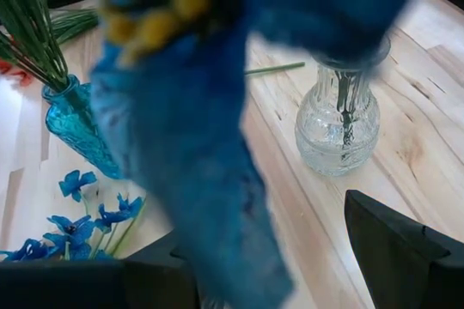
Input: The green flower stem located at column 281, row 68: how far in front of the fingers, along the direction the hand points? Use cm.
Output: roughly 29.5 centimetres
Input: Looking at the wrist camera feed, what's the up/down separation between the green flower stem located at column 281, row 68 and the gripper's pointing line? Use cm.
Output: up 3.4 centimetres
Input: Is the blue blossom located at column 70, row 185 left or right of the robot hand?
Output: left
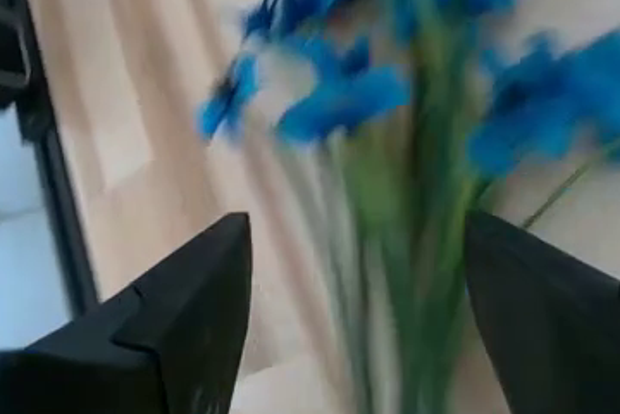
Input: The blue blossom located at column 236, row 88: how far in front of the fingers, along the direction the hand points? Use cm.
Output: roughly 13.1 centimetres
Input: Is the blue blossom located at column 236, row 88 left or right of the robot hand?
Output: left
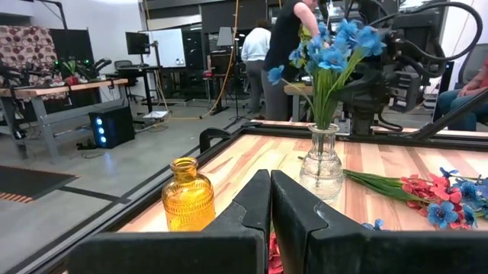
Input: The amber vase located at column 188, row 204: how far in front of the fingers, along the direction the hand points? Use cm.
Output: roughly 15.1 centimetres
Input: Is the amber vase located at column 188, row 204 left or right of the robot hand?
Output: left
